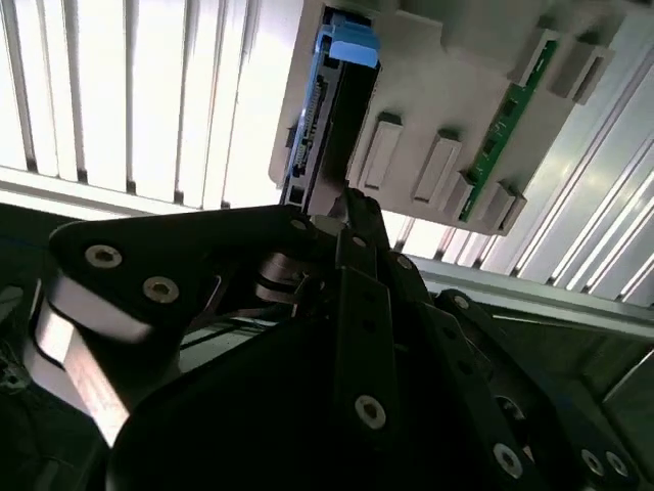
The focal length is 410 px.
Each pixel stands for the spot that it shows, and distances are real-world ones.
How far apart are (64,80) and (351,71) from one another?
0.838 ft

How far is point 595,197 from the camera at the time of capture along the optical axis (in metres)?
0.34

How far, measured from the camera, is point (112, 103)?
0.990 feet

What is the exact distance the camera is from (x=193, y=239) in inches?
3.58

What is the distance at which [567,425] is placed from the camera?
8.7cm

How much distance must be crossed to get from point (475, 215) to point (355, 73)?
232mm

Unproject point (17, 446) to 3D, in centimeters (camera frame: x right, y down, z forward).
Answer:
(-150.9, 99.5, 196.1)

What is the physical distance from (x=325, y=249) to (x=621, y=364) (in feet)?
6.21

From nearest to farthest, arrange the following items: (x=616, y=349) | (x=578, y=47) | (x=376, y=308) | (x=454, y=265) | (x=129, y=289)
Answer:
(x=129, y=289) < (x=376, y=308) < (x=578, y=47) < (x=454, y=265) < (x=616, y=349)

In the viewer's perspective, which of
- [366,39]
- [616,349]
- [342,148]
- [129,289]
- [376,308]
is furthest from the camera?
[616,349]

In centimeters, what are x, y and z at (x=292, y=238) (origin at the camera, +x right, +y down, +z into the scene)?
(-0.9, -0.1, 10.9)

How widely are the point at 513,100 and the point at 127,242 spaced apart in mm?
279

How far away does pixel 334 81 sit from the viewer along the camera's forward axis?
0.15 m

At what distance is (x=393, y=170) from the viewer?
320 millimetres

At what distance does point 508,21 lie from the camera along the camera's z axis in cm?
26.5

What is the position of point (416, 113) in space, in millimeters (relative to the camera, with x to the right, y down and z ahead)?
(66, -95, 296)

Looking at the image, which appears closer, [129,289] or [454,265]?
[129,289]

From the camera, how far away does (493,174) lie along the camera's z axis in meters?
0.32

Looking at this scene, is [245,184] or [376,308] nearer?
[376,308]

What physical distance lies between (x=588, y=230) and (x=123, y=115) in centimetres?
40.4

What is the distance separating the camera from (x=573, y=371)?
158.2 centimetres

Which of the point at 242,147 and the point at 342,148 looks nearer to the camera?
the point at 342,148

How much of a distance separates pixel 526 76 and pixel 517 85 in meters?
0.01
